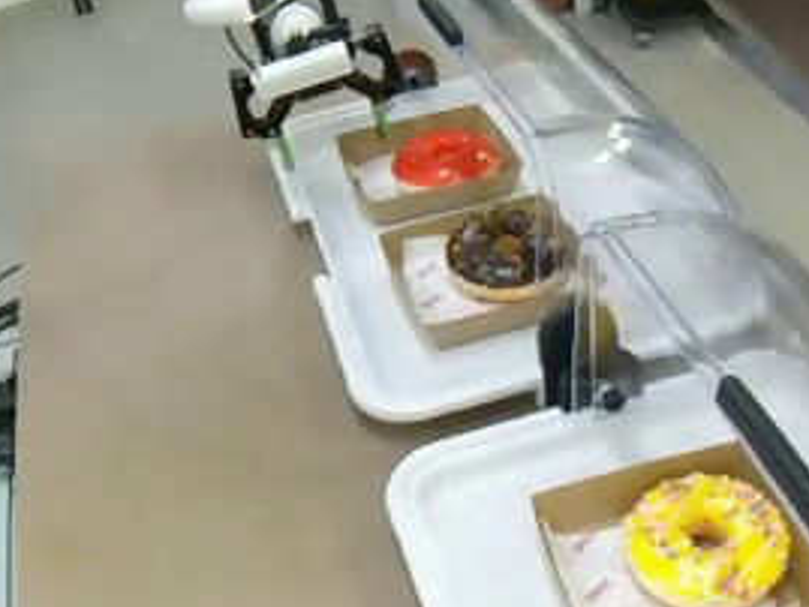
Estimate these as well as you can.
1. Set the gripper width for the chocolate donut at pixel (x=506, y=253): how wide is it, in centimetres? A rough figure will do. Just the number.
9
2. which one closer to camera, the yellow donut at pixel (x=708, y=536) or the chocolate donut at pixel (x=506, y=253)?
yellow donut
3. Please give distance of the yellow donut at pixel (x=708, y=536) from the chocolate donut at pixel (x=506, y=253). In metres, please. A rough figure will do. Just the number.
0.31
